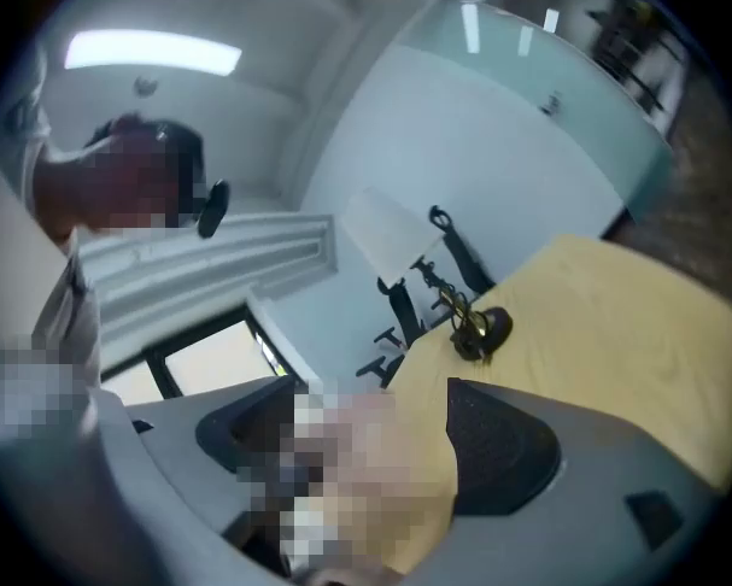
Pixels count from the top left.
### Can you see whether point <261, 198> or point <358, 364> is farther from the camera? Reply in plain English.
Out of point <261, 198> and point <358, 364>, the one further from the camera is point <261, 198>.

### What is the direct line distance between point <298, 373> and point <252, 304> in metres? A rough figure will do. Reply in plain English.
The distance of point <298, 373> from point <252, 304> is about 0.7m.

### I want to know how far point <298, 373> is from the camera. Answer in metres. A rough figure will do. Reply in plain English.
Point <298, 373> is at a depth of 1.4m.

### How far away does point <475, 182> sit from the point where this was shot in metres? A rough figure will do. Reply in plain English.
From where the picture was taken, point <475, 182> is about 1.1m away.

### From the camera's point of view, which is nearer: point <351, 271> or point <467, 138>? Reply in plain English.
Of the two, point <351, 271> and point <467, 138>, the one nearest the camera is point <467, 138>.

### Along the viewing direction, how far away is point <252, 304> in metres? A rough figure will do. Reply in plain English.
In this image, the depth of point <252, 304> is roughly 1.4m.

